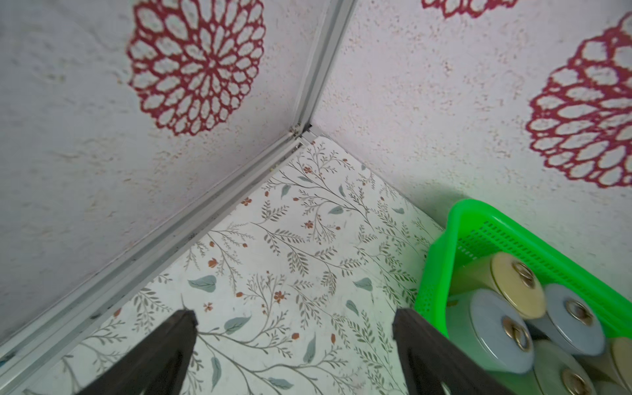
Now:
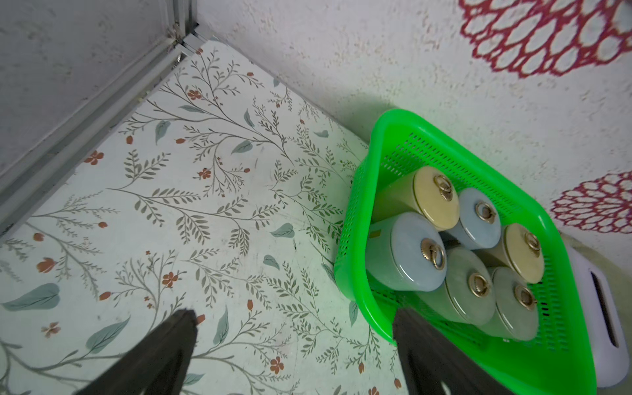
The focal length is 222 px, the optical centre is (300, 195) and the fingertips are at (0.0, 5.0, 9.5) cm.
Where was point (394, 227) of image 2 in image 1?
[472, 301]
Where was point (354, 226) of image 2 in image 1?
[434, 292]
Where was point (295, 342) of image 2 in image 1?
[368, 389]
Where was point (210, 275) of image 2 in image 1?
[306, 302]
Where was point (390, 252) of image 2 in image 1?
[470, 323]
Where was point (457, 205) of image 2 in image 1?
[542, 297]
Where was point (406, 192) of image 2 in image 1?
[483, 271]
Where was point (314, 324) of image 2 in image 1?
[387, 380]
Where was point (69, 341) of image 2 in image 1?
[215, 319]
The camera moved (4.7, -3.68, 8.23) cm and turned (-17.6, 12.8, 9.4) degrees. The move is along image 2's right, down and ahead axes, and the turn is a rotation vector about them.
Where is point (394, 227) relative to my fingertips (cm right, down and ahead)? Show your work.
Match in image 1: (472, 301)
Lens distortion: small, but non-square pixels can throw off triangulation
Depth by eye ≈ 23.1 cm
Right of the camera = (x − centre x) × depth ÷ focal length = (394 − 300) × 23.1 ÷ 222 = 9.8 cm
Down from the camera = (y − centre y) × depth ÷ focal length = (227 − 195) × 23.1 ÷ 222 = 3.3 cm
From the fingertips = (right, down, depth) − fingertips = (9.8, 3.3, 23.1) − (0.0, 5.0, 9.5) = (9.8, -1.7, 13.6) cm
Between the fingers? no
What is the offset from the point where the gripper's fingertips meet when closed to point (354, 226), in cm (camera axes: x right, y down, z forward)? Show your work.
Match in image 1: (434, 292)
Lens distortion: small, but non-square pixels can throw off triangulation
Depth by eye ≈ 21.8 cm
Right of the camera = (x − centre x) × depth ÷ focal length = (354 − 300) × 21.8 ÷ 222 = 5.3 cm
Down from the camera = (y − centre y) × depth ÷ focal length = (226 − 195) × 21.8 ÷ 222 = 3.0 cm
From the fingertips = (right, down, depth) − fingertips = (5.3, 3.0, 21.8) − (0.0, 5.0, 9.5) = (5.3, -2.0, 12.3) cm
Between the fingers? no
